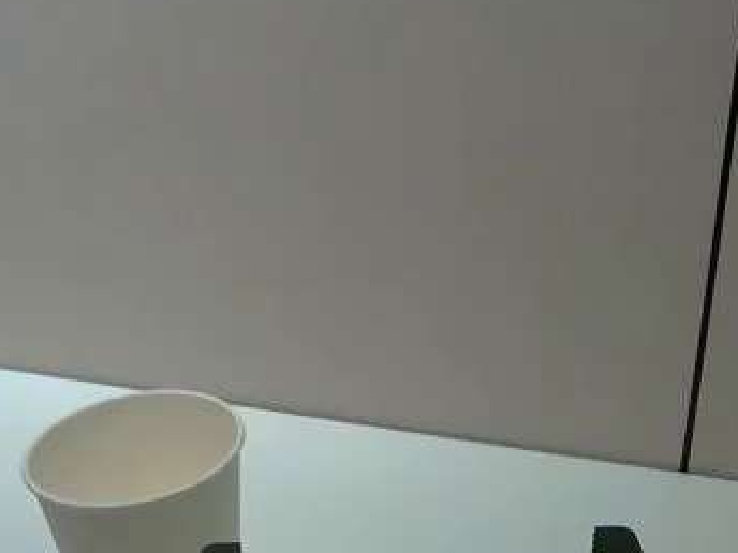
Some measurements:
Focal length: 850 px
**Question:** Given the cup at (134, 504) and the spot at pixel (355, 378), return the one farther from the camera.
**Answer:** spot at pixel (355, 378)

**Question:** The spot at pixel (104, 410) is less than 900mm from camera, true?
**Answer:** yes

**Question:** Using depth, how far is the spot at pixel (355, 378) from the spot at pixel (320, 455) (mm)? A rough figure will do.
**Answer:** 56

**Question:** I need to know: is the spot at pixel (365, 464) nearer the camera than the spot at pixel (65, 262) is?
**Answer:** yes

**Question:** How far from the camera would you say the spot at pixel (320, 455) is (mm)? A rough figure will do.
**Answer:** 536

